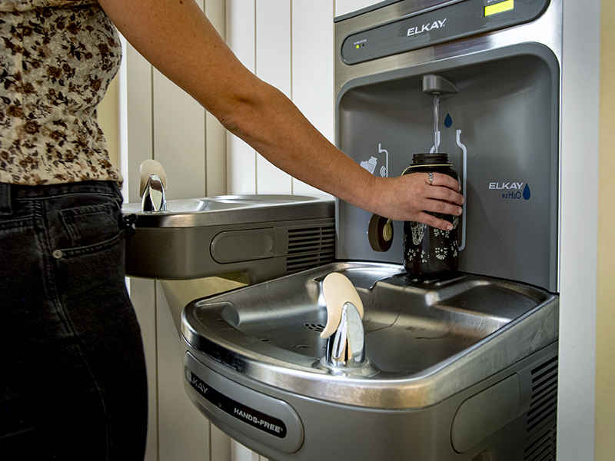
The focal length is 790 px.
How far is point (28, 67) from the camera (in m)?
0.943
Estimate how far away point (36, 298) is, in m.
0.946
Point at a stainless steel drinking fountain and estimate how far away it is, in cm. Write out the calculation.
Position in the image: (232, 237)
Edge pixels: (126, 244), (334, 229)
Apparent span = √((334 − 126)² + (244 − 229)²) = 209 px
True span ≈ 35.1 cm
Depth = focal length × true span / apparent span = 790 × 35.1 / 209 = 132.7 cm
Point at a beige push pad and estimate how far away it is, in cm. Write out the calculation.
Position in the image: (337, 300)
Edge pixels: (327, 337), (342, 274)
Apparent span = √((342 − 327)² + (337 − 274)²) = 65 px
True span ≈ 7.7 cm
Depth = focal length × true span / apparent span = 790 × 7.7 / 65 = 93.6 cm
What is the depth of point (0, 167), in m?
0.926
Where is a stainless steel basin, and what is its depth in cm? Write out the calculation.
Position in the image: (394, 327)
Edge pixels: (185, 336), (554, 330)
Apparent span = √((554 − 185)² + (336 − 330)²) = 369 px
True span ≈ 51.4 cm
Depth = focal length × true span / apparent span = 790 × 51.4 / 369 = 110.0 cm
